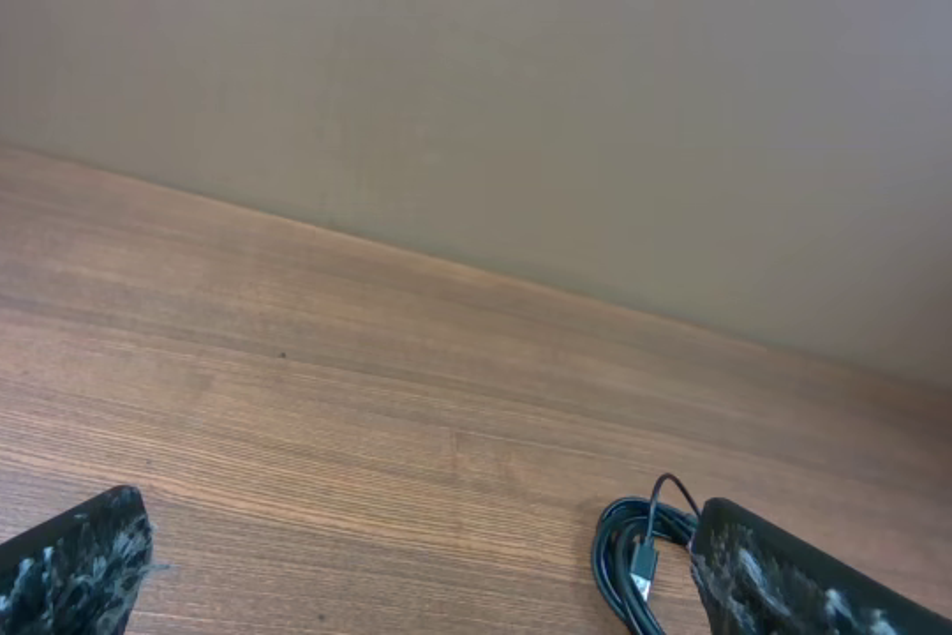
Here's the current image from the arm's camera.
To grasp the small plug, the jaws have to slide right.
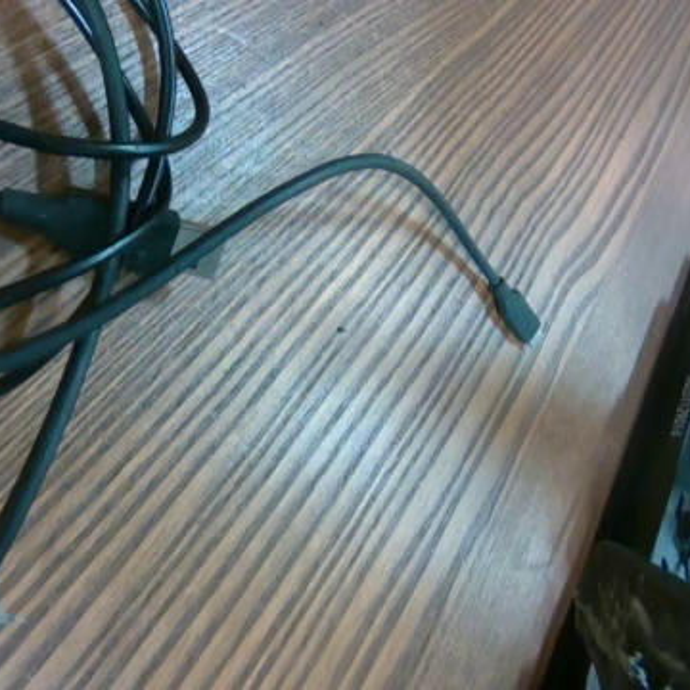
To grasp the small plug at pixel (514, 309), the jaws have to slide right.
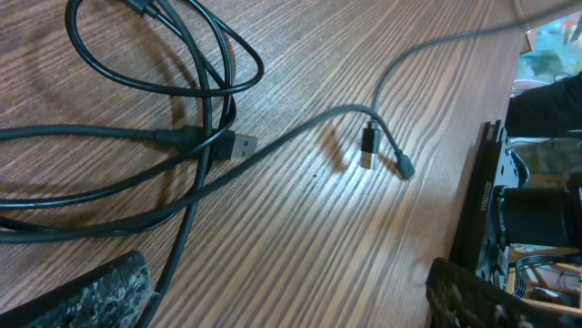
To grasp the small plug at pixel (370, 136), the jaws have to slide right.
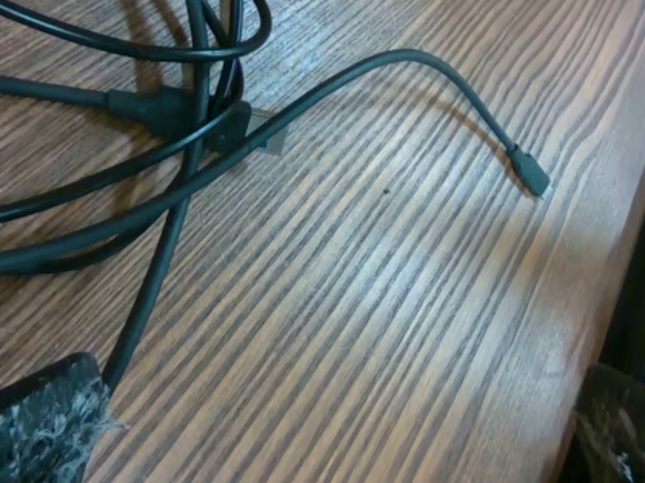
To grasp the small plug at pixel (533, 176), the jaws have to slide right.
